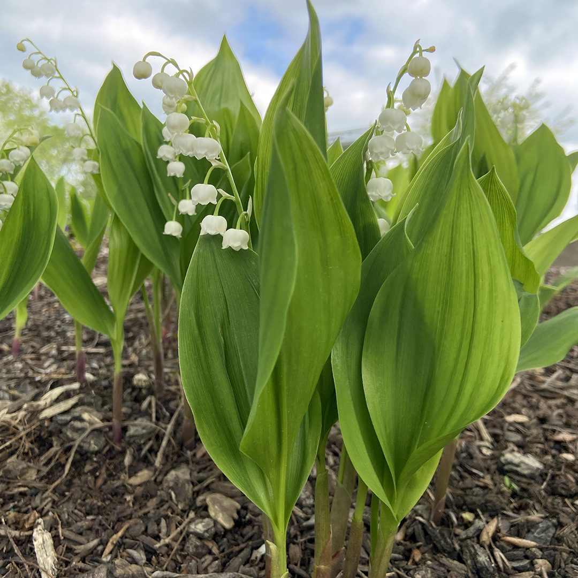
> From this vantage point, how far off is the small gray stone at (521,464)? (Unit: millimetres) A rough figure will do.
About 375 millimeters.
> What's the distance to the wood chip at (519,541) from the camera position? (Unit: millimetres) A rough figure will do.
About 320 millimeters.
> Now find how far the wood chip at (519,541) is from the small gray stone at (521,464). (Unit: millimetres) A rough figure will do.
About 64 millimeters.
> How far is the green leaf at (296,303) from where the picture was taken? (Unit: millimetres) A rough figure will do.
About 206 millimeters.
